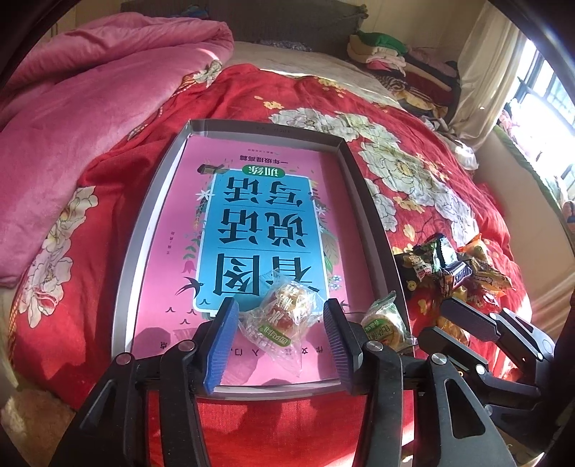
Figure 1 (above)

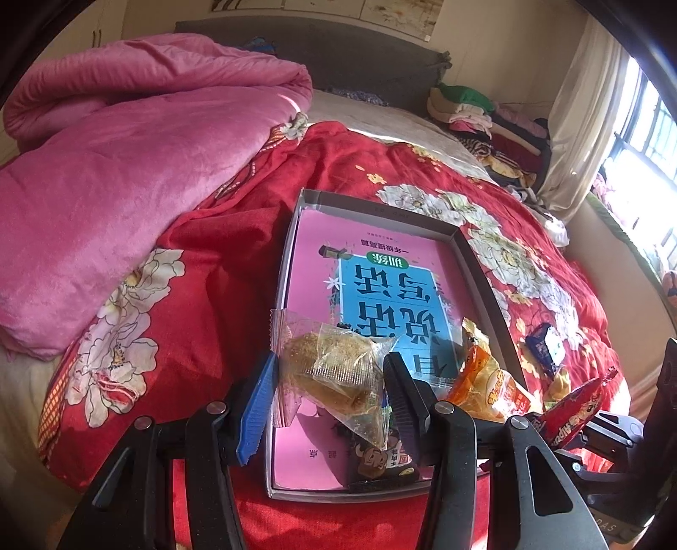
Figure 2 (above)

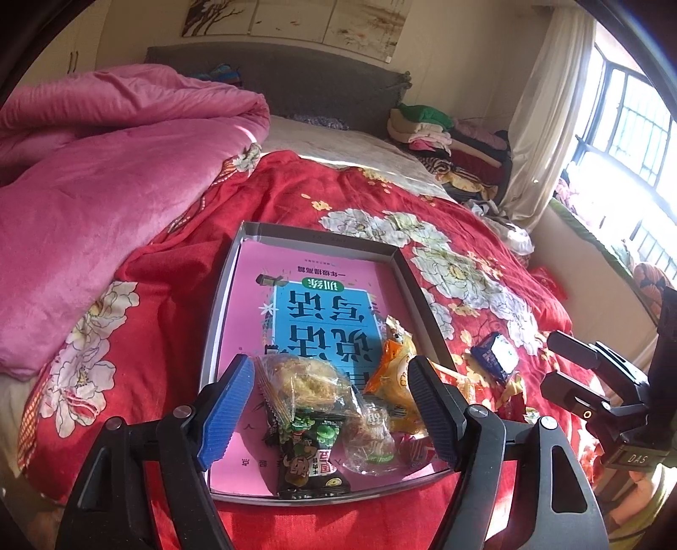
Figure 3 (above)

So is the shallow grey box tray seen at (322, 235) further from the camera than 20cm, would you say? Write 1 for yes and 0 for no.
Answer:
1
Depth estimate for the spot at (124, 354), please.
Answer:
About 17.8cm.
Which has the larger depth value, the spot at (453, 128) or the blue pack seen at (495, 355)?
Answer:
Probably the spot at (453, 128).
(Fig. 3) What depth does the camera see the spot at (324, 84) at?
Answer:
The camera is 149.3cm from the spot at (324, 84).
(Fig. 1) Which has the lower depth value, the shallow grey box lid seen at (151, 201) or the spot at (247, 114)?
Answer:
The shallow grey box lid seen at (151, 201) is in front.
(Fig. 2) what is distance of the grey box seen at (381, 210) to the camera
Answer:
About 31.5cm from the camera.
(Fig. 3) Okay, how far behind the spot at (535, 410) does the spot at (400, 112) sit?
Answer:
138.4cm.
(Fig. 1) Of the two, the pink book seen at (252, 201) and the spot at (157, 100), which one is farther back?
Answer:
My answer is the spot at (157, 100).
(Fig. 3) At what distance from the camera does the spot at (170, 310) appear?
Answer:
The spot at (170, 310) sits about 23.3cm away.
